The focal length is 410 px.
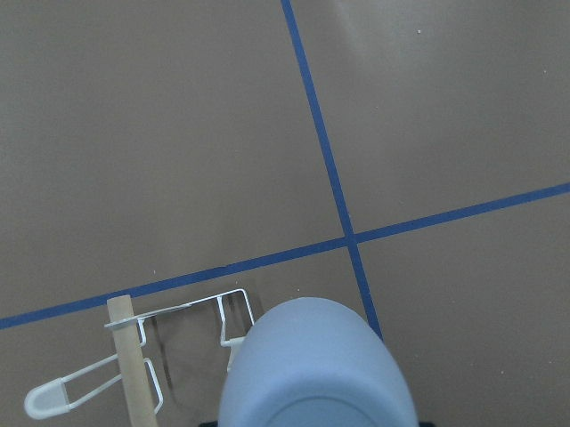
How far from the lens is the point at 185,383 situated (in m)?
0.403

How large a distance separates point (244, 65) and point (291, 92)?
2.45 inches

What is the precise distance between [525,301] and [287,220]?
0.258 meters

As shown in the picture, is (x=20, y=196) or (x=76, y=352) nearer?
(x=76, y=352)

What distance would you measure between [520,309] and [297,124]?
0.989ft

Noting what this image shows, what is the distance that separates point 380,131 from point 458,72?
0.115m

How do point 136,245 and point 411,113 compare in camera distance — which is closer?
point 136,245

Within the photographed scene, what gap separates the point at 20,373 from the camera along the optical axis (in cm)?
40.5

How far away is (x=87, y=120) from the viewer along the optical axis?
45.1 centimetres

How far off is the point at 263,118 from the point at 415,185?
0.180 meters

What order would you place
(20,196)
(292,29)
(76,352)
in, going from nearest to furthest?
1. (76,352)
2. (20,196)
3. (292,29)

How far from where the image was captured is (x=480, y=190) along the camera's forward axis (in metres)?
0.443

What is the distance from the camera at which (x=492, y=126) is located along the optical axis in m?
0.455

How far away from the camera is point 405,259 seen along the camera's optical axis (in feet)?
1.408

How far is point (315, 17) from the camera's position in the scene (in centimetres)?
47.5

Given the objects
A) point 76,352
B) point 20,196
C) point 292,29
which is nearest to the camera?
point 76,352

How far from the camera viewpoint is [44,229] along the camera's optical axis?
43.0 centimetres

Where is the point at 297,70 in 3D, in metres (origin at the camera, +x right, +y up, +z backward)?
(0.014, 0.162, -0.464)

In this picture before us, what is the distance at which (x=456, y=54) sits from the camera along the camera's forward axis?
47.0 centimetres

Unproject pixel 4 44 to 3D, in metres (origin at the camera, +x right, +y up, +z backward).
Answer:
(-0.317, 0.193, -0.465)

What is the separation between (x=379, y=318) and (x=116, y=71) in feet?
1.284

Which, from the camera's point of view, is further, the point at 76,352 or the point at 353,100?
the point at 353,100

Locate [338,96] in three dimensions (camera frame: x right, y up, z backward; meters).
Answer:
(0.060, 0.132, -0.459)
